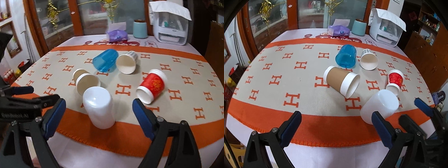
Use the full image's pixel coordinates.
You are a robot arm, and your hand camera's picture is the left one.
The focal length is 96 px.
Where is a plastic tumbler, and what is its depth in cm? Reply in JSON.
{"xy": [105, 62], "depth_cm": 33.3}
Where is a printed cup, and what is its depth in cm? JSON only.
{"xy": [152, 88], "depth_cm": 20.0}
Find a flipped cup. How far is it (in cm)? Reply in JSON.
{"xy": [98, 107], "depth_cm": 14.7}
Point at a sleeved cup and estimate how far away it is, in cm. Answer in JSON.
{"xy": [87, 81], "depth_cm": 26.2}
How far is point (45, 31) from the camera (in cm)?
133.7
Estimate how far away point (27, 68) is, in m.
1.162
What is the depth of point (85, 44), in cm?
64.5
